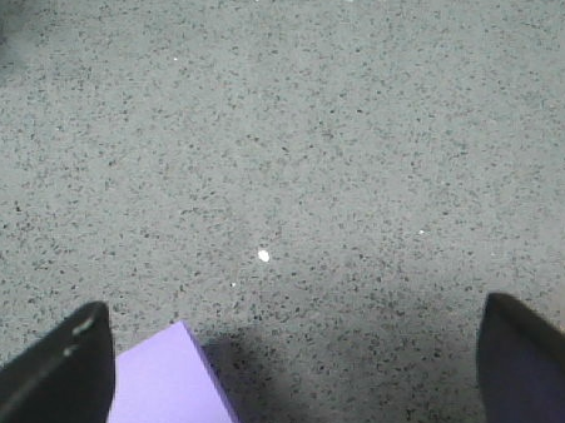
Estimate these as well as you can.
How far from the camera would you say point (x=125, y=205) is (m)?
0.332
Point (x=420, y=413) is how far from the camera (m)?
0.293
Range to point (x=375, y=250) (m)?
0.322
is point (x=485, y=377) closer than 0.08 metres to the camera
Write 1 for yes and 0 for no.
0
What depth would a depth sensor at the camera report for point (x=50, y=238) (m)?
0.326
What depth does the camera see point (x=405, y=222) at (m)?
0.328
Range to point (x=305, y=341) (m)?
0.305
